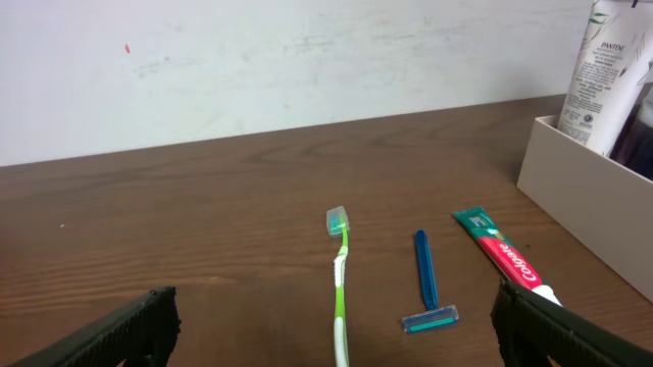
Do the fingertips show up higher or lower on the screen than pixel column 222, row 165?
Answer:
Lower
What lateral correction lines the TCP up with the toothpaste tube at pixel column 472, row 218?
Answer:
Right by 153 millimetres
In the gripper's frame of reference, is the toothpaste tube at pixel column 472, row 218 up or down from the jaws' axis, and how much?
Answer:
Down by 115 millimetres
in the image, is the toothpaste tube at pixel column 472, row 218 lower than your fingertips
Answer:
No
